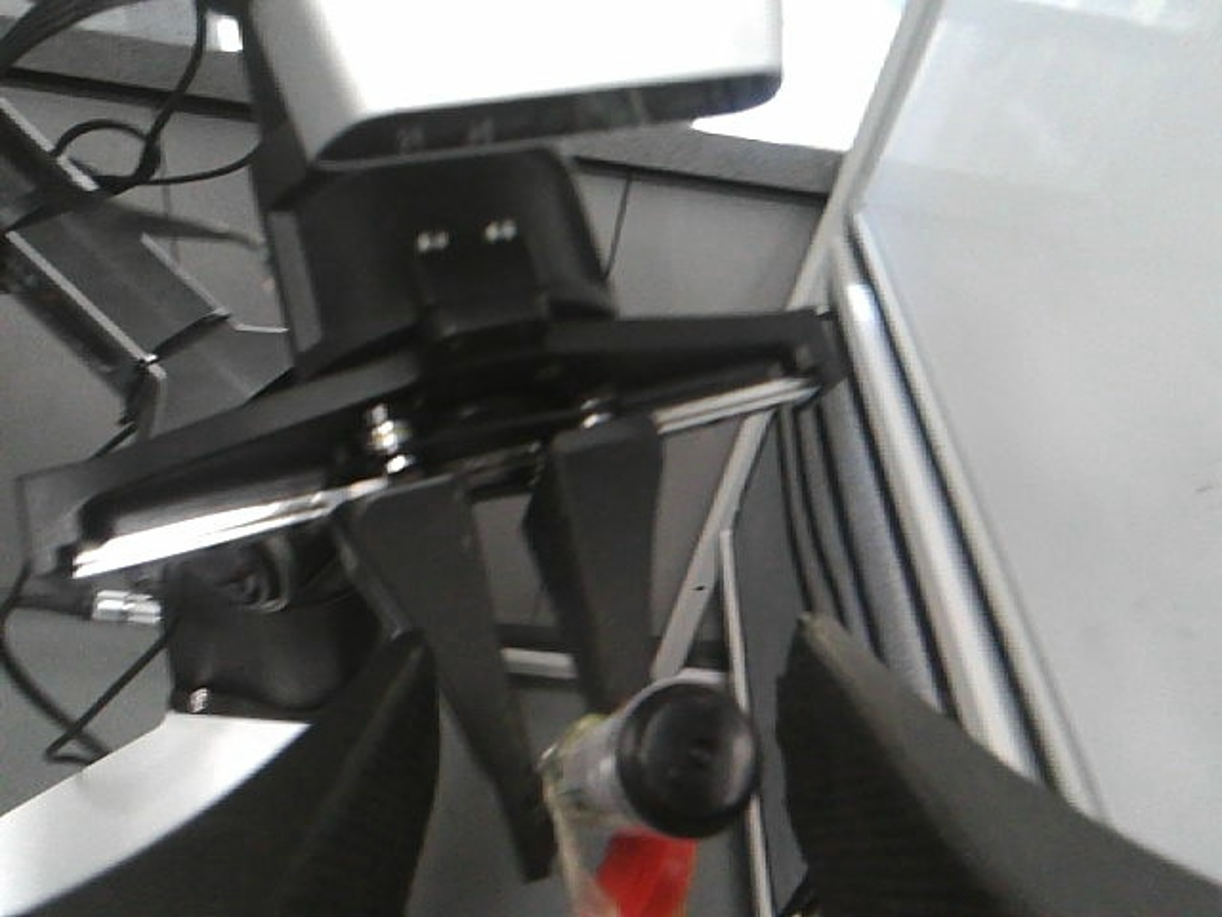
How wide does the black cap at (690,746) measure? ~14 mm
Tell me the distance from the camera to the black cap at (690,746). ~89 mm
